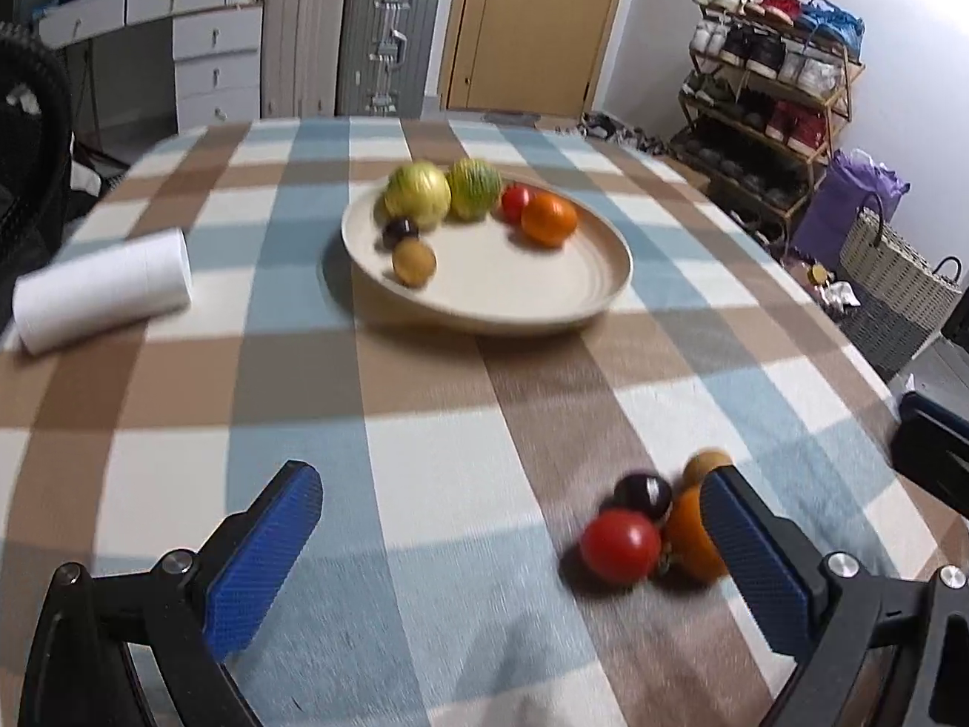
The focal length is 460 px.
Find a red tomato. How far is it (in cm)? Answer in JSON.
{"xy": [618, 546], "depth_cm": 17.3}
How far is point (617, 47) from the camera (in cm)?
256.3
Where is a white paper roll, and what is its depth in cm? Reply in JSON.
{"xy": [141, 278], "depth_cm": 22.4}
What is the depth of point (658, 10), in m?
2.163
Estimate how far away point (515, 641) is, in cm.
16.1
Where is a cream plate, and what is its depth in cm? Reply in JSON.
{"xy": [495, 281], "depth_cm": 34.3}
